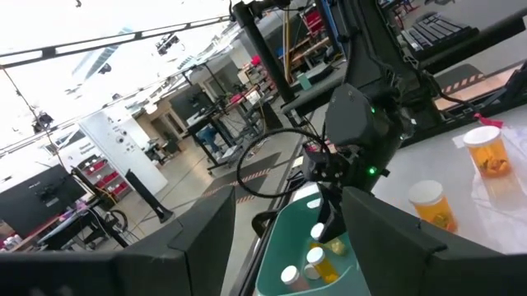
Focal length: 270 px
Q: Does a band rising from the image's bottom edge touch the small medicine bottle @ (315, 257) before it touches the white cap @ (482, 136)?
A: yes
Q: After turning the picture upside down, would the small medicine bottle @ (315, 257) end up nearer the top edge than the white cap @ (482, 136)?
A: yes
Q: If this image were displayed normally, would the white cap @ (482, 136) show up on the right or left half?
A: right
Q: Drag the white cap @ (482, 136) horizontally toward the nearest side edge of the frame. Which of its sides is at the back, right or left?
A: left
